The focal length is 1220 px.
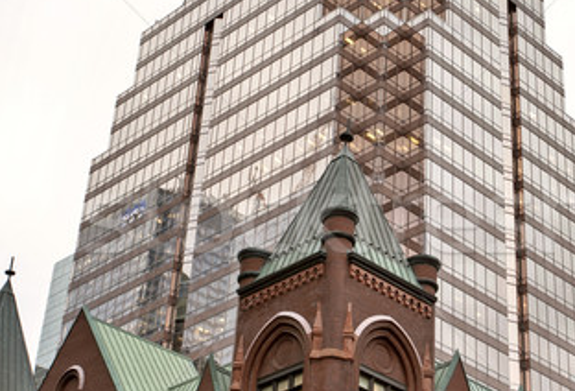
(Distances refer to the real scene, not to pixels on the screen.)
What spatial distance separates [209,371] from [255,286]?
477cm

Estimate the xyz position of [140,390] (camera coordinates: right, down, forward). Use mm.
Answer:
(-6637, 8826, 55629)

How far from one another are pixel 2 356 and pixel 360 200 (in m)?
28.9

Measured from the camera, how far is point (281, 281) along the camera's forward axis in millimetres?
48973

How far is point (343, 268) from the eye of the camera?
47253mm

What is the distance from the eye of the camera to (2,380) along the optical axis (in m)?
69.9

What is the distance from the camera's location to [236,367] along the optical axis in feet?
159

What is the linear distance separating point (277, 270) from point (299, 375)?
185 inches

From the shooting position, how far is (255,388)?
157ft

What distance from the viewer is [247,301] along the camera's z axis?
50.3 metres

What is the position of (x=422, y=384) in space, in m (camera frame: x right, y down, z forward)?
(5.32, 7.42, 47.70)

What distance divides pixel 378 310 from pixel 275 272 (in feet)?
14.7

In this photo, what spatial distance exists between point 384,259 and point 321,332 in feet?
17.9

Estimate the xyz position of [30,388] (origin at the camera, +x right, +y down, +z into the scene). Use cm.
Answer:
(-1479, 1110, 7089)

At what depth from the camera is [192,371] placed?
6074cm

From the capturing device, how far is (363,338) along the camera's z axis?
46677 millimetres

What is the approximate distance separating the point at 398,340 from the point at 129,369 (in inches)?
583

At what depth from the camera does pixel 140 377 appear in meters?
56.8
